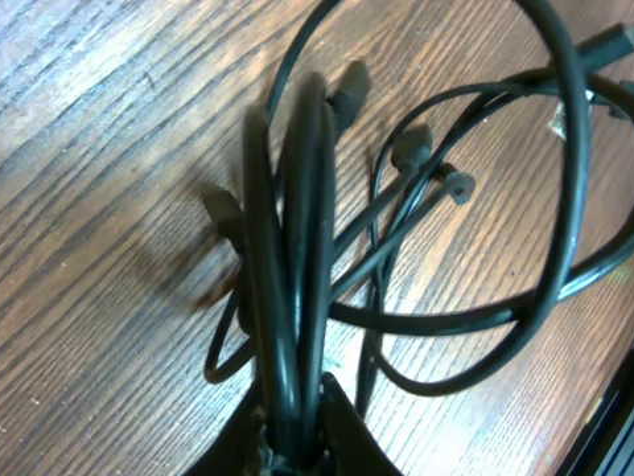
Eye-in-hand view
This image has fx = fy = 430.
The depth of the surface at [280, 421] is 2.9in.
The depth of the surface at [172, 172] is 6.1in.
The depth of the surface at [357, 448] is 2.4in.
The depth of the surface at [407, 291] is 8.4in.
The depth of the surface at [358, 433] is 2.6in.
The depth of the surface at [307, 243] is 3.3in.
